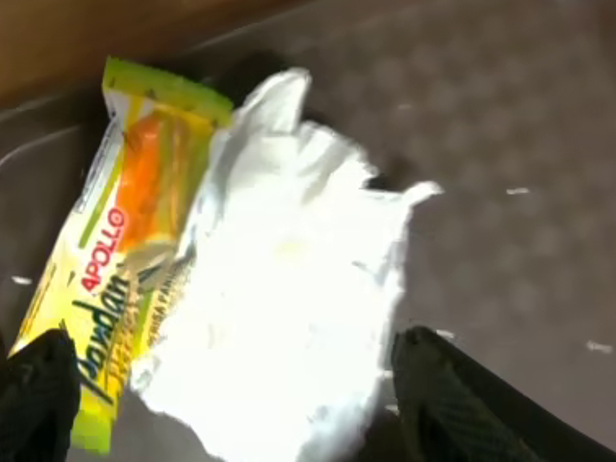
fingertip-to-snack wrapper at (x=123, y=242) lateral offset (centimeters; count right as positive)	-4
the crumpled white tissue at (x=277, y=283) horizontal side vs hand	right
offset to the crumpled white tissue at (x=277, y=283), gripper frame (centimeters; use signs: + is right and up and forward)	(2, -5, 8)
